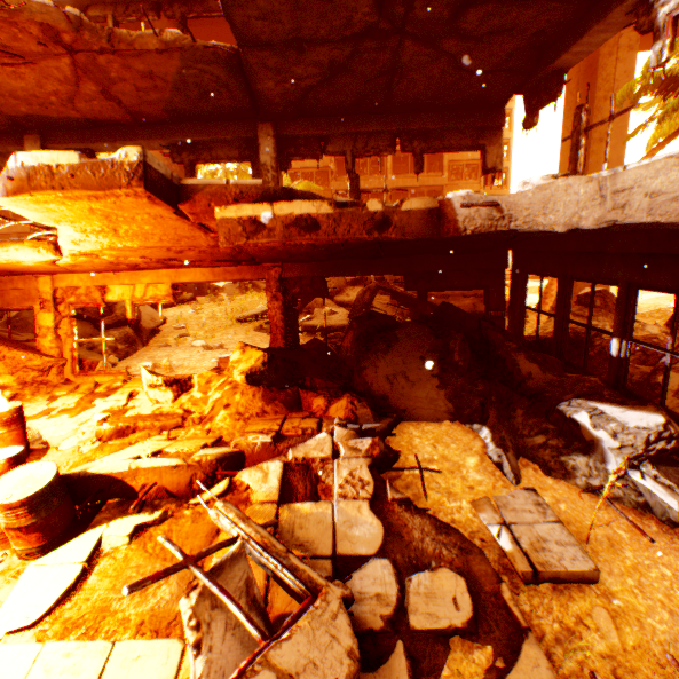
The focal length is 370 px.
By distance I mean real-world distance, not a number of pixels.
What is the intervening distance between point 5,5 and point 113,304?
8.68 m

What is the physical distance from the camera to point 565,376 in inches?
223

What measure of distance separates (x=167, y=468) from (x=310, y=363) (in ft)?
11.4

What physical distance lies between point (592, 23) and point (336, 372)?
6.43 metres

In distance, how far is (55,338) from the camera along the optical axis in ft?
25.8

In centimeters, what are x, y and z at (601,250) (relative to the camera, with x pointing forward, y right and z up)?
(510, 361, 124)

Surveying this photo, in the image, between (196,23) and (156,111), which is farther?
(196,23)

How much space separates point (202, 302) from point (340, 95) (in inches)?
604

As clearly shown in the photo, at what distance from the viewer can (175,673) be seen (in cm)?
268

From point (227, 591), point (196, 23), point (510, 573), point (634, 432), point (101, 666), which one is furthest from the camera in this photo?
point (196, 23)

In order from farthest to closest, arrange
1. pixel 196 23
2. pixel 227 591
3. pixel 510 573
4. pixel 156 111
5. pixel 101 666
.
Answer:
pixel 196 23, pixel 156 111, pixel 510 573, pixel 101 666, pixel 227 591

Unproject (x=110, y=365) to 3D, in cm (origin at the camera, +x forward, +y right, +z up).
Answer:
(890, -563, -63)

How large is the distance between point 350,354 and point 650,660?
4775 mm

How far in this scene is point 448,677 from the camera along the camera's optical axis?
2.72m

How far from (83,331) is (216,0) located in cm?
913

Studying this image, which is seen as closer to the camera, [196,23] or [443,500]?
[443,500]

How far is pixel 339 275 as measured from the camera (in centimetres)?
786

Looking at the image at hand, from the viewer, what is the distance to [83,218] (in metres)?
3.72

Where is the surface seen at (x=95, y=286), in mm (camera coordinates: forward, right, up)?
(7992, -5427, 1184)

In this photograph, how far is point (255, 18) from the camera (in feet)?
16.0

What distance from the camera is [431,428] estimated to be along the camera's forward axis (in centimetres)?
535

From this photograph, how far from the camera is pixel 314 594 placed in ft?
8.97
